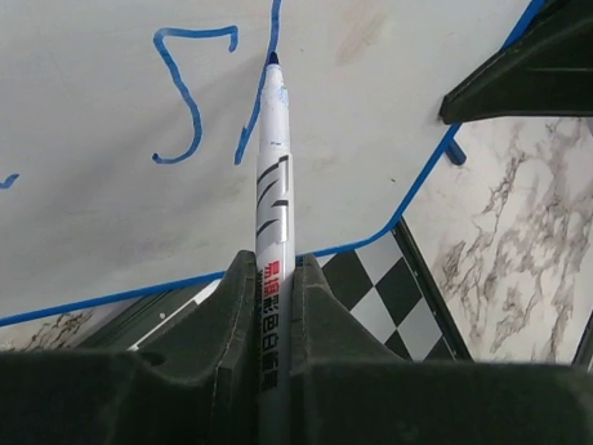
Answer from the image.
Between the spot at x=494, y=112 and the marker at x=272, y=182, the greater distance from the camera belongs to the spot at x=494, y=112.
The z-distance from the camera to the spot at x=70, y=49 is 12.6 cm.
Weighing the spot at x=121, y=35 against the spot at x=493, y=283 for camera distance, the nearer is the spot at x=121, y=35.
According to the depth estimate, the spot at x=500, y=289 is 46.0 cm from the camera.
